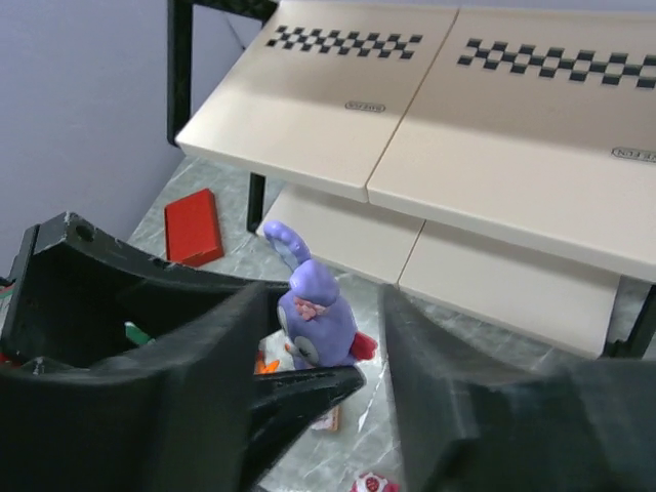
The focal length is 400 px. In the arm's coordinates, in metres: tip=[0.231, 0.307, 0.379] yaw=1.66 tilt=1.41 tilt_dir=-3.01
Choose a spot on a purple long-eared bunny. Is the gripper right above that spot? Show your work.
Purple long-eared bunny: at (318, 322)
Spot straight below the gripper: (325, 298)
Error right in the picture ≈ -0.004 m
Error up in the picture ≈ -0.008 m
Picture right, in the arm's axes = (cos(yaw), sin(yaw)) = (cos(1.66), sin(1.66)) = (-0.089, 0.996)
Picture up, in the arm's axes = (-sin(yaw), cos(yaw)) = (-0.996, -0.089)
Move = error right · picture right + error up · picture up = -0.004 · (-0.089, 0.996) + (-0.008) · (-0.996, -0.089) = (0.008, -0.003) m
New position = tip + move = (0.231, 0.307) + (0.008, -0.003) = (0.239, 0.304) m
Length of the move = √(0.008² + (-0.003)²) = 0.009 m
Lined up (within 0.02 m)? 0.009 < 0.02, so yes
